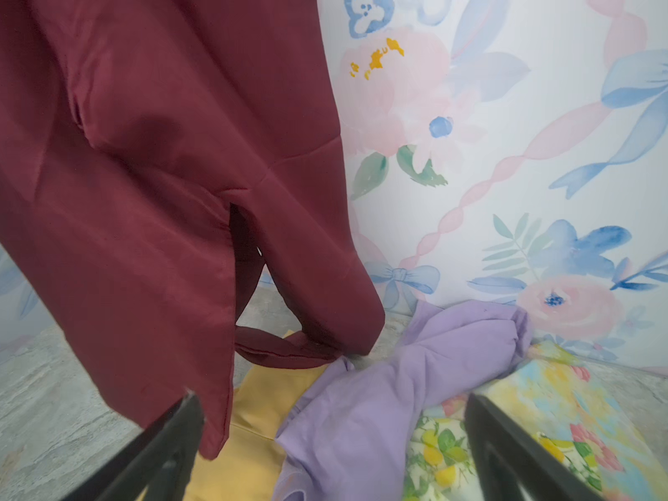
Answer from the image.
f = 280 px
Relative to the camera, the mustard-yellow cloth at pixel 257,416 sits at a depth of 37.2cm.
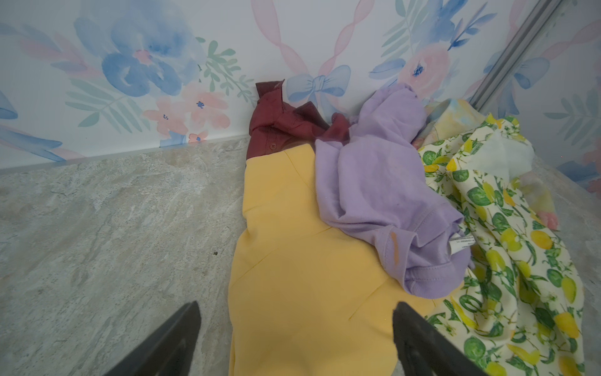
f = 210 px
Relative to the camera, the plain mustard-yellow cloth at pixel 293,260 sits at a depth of 22.7cm.
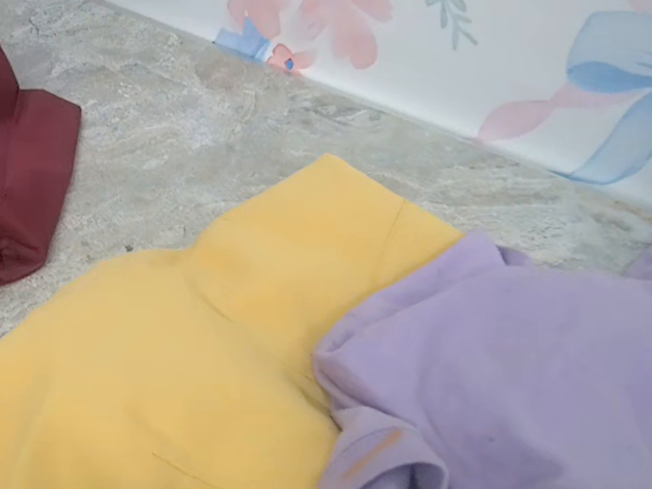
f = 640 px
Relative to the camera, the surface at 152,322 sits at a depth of 27.6cm.
